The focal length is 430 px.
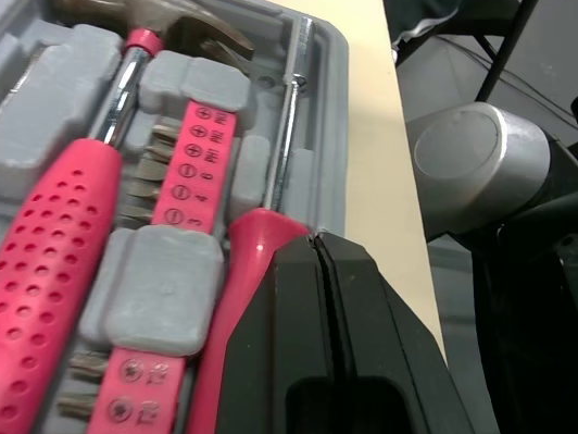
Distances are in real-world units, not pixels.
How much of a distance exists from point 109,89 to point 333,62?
0.08 meters

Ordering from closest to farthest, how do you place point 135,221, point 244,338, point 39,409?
point 244,338 < point 39,409 < point 135,221

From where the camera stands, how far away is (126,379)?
0.09m

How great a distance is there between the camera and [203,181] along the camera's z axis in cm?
11.7

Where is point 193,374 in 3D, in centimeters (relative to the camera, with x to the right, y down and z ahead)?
(-2.2, 3.6, 9.7)

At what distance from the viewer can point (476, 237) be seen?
0.28m

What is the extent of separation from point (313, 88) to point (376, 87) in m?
0.04

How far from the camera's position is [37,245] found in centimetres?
9.5

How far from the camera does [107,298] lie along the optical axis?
0.319 feet

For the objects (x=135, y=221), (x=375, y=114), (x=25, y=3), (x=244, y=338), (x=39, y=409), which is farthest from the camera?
(x=375, y=114)

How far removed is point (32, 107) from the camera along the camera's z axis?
0.12 m

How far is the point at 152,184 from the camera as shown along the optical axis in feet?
0.38

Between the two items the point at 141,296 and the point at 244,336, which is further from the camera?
the point at 141,296

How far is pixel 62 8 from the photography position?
0.477 ft

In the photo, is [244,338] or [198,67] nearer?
[244,338]

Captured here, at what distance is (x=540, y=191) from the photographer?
0.859ft

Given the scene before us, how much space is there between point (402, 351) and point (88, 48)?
0.13 m

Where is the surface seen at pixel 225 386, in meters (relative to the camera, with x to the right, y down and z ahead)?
(-0.009, 0.023, 0.060)

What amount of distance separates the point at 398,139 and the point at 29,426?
0.467 feet

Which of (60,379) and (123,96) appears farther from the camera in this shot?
(123,96)

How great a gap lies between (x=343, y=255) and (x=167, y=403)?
1.89 inches

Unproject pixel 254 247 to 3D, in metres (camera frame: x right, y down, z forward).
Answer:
(-0.009, 0.007, 0.105)
